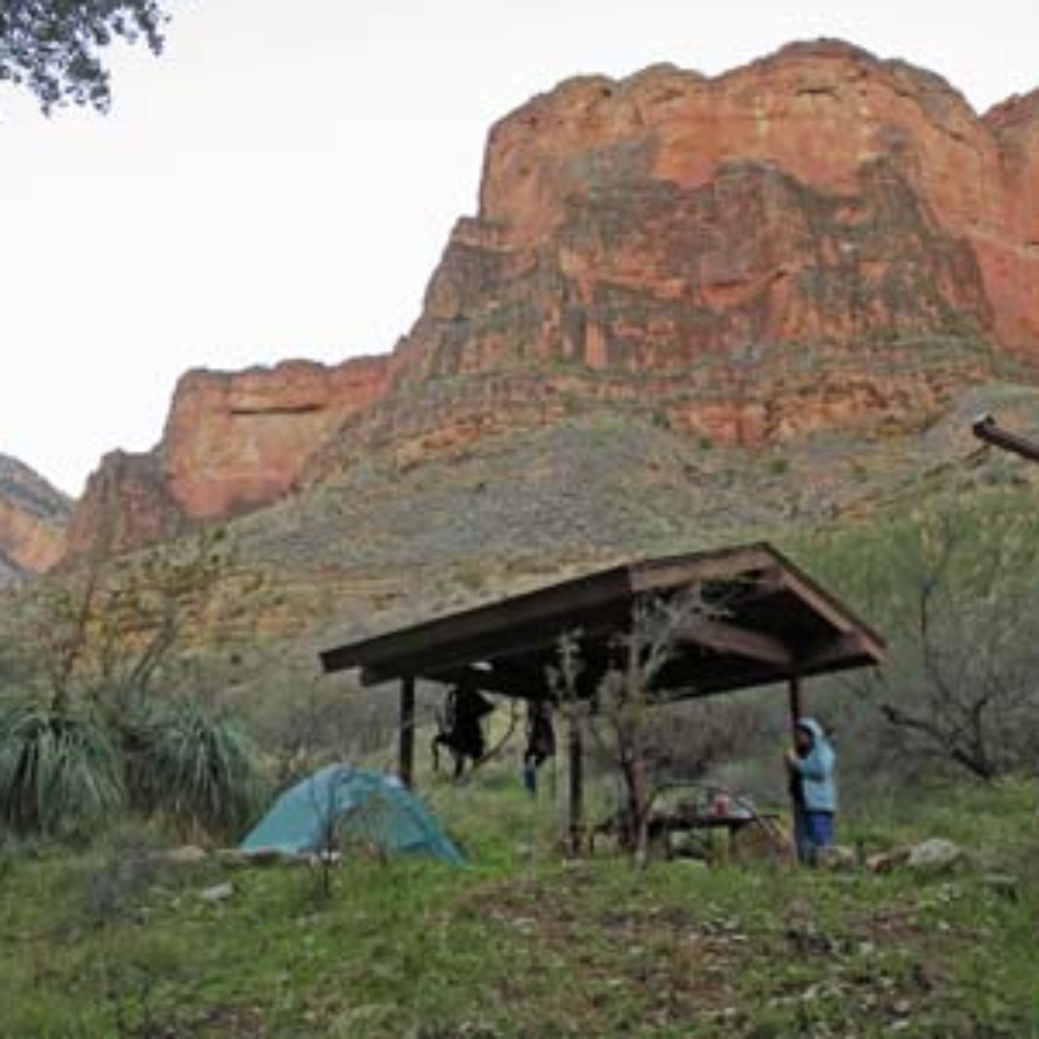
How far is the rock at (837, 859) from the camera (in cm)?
910.9
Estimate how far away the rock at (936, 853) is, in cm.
839.5
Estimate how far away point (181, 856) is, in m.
10.22
